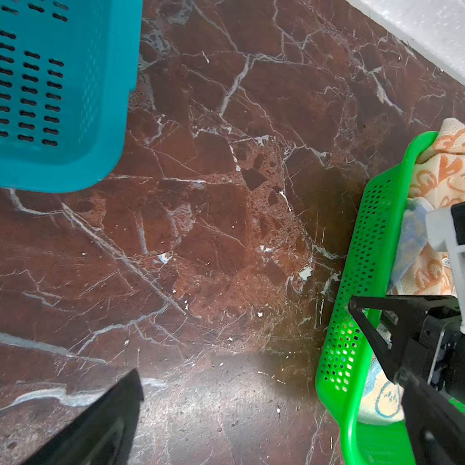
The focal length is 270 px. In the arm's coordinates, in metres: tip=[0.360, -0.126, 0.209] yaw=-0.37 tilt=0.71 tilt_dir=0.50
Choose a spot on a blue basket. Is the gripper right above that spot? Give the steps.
Blue basket: at (12, 78)
Spot straight below the gripper: (169, 304)
Error right in the picture ≈ -0.120 m
Error up in the picture ≈ 0.174 m
Picture right, in the arm's axes = (cos(yaw), sin(yaw)) = (cos(-0.37), sin(-0.37)) = (0.932, -0.362)
Picture up, in the arm's axes = (-sin(yaw), cos(yaw)) = (0.362, 0.932)
Move = error right × picture right + error up × picture up = -0.120 × (0.932, -0.362) + 0.174 × (0.362, 0.932) = (-0.049, 0.206) m
New position = tip + move = (0.360, -0.126) + (-0.049, 0.206) = (0.311, 0.080) m
Length of the move = √((-0.049)² + 0.206²) = 0.212 m
Lined up (within 0.02 m)? 0.212 ≥ 0.02, so no
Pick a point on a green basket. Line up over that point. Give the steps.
Green basket: at (377, 449)
Spot straight below the gripper: (169, 304)
Error right in the picture ≈ 0.216 m
Error up in the picture ≈ -0.162 m
Picture right, in the arm's axes = (cos(yaw), sin(yaw)) = (cos(-0.37), sin(-0.37)) = (0.932, -0.362)
Picture up, in the arm's axes = (-sin(yaw), cos(yaw)) = (0.362, 0.932)
Move = error right × picture right + error up × picture up = 0.216 × (0.932, -0.362) + (-0.162) × (0.362, 0.932) = (0.143, -0.229) m
New position = tip + move = (0.360, -0.126) + (0.143, -0.229) = (0.503, -0.355) m
Length of the move = √(0.143² + (-0.229)²) = 0.270 m
Lined up before moving (within 0.02 m)? 0.270 ≥ 0.02, so no
